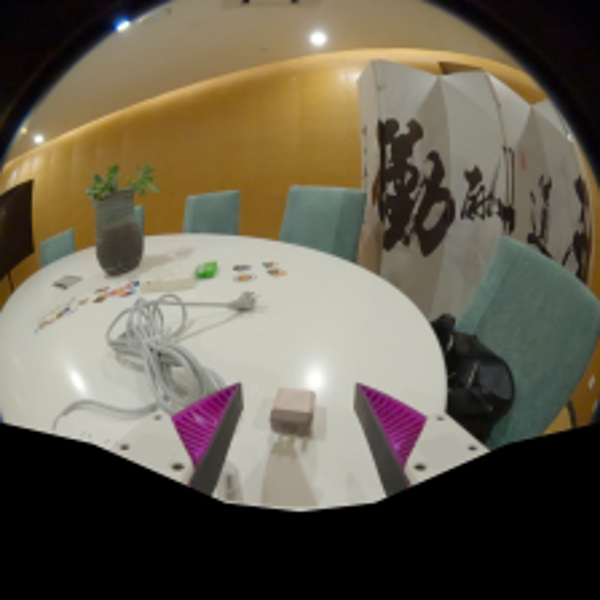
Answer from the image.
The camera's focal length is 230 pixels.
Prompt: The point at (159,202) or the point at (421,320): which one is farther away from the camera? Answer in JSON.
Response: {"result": "point at (159,202)"}

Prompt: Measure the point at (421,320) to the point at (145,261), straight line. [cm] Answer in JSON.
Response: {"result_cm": 91.1}

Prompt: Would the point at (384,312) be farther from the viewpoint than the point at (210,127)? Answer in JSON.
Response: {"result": false}

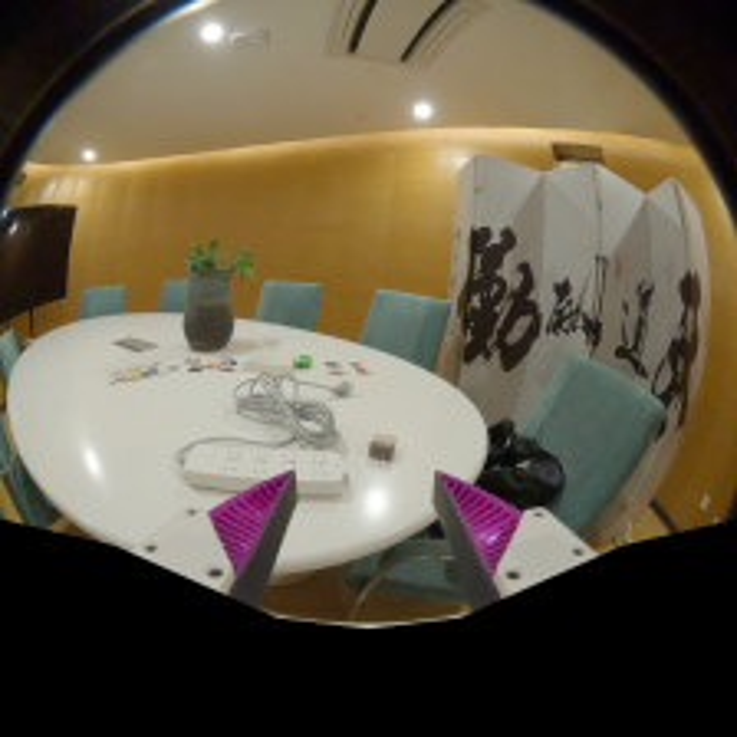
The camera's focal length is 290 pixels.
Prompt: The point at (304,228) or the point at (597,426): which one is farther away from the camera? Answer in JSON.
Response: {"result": "point at (304,228)"}

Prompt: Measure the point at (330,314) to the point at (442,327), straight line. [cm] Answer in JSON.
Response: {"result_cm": 187.6}

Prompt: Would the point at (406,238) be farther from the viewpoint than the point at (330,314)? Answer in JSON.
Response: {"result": false}

